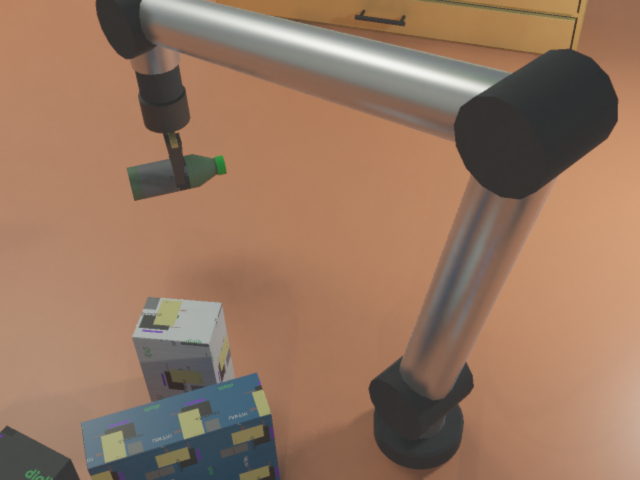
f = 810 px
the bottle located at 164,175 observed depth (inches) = 47.4
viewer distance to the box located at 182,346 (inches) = 39.0
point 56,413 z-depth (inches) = 43.4
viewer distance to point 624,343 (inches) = 45.4
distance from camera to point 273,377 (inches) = 44.6
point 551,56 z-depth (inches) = 25.1
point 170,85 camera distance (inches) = 43.2
